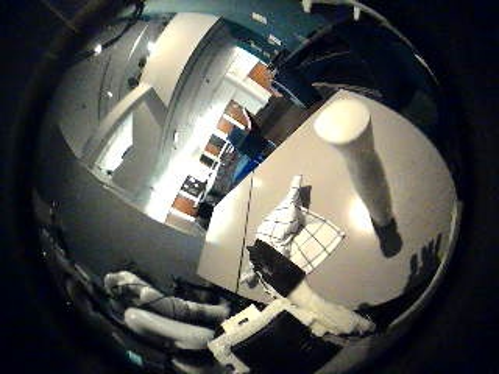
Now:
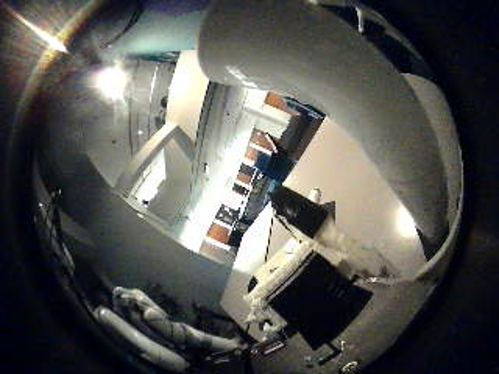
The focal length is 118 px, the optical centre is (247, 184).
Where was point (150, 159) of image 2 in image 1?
[117, 124]
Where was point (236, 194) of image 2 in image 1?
[203, 165]
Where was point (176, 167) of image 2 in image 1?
[145, 134]
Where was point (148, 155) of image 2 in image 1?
[117, 119]
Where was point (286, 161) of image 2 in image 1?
[259, 138]
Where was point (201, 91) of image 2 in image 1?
[186, 53]
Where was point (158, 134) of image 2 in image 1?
[129, 97]
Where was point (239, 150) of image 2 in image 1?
[212, 120]
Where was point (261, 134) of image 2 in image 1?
[237, 108]
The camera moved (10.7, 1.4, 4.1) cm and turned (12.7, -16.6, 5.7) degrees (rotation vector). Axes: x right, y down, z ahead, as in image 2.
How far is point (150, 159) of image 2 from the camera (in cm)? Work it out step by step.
In image 1: (117, 124)
Lens distortion: too large to triangulate
Depth by eye ≈ 273.2 cm
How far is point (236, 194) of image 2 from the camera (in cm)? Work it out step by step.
In image 1: (203, 165)
Lens distortion: small
With the camera's turn undone = (203, 165) rotated by (-12.7, 16.6, -5.7) degrees = (239, 194)
Shift in x = 239 − 236 = 3 px, too small to triangulate
Depth by eye ≈ 610.6 cm
